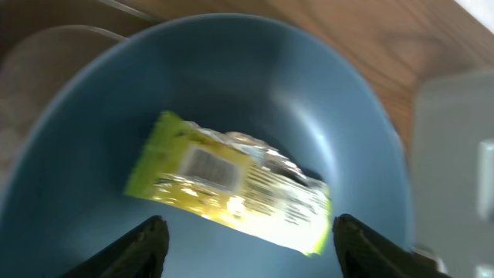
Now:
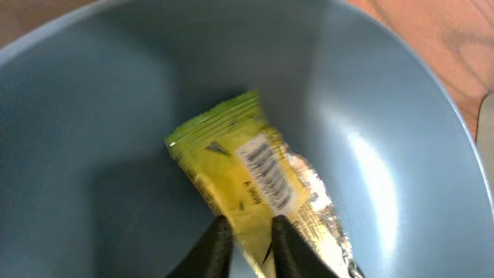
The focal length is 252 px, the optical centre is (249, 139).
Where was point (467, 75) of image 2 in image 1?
[400, 67]
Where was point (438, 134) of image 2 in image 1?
[353, 119]
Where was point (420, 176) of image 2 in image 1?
[346, 150]
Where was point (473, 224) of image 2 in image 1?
[383, 182]
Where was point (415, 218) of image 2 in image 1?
[347, 183]
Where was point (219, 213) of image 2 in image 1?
on the gripper
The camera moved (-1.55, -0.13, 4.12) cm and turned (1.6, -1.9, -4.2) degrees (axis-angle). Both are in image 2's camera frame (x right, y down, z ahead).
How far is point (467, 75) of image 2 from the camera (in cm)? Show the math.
Same point in image 1: (400, 67)
Lens distortion: small
Without the rotation = (400, 67) rotated by (-1.6, 1.9, 4.2) degrees = (415, 85)
Shift in x = 415 - 467 = -52 px
Pixels from centre = 415 - 249 = 166 px
Depth = (focal length · move right - pixels from centre · move ahead) / shift = (252 · (-1.55) - 166 · 4.12) / (-52) = (-390.6 - 683.92) / (-52) = -1074.52 / (-52) = 20.7 cm
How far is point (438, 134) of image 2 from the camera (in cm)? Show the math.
Same point in image 1: (353, 119)
Lens distortion: small
Without the rotation = (353, 119) rotated by (-1.6, 1.9, 4.2) degrees = (364, 134)
Shift in x = 364 - 438 = -74 px
Pixels from centre = 364 - 249 = 115 px
Depth = (focal length · move right - pixels from centre · move ahead) / shift = (252 · (-1.55) - 115 · 4.12) / (-74) = (-390.6 - 473.8) / (-74) = -864.4 / (-74) = 11.7 cm
